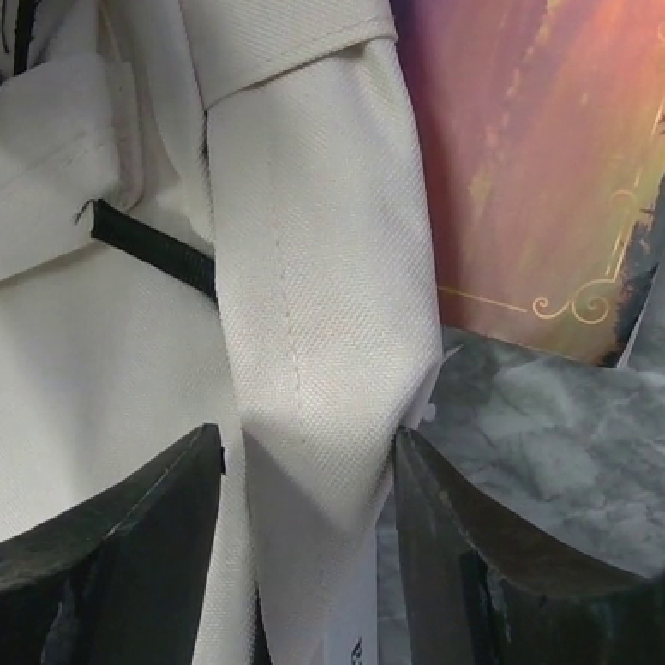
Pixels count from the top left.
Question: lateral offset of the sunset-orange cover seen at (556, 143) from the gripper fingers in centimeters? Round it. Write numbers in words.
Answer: Six centimetres right

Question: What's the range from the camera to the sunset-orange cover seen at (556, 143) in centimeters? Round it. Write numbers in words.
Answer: Sixteen centimetres

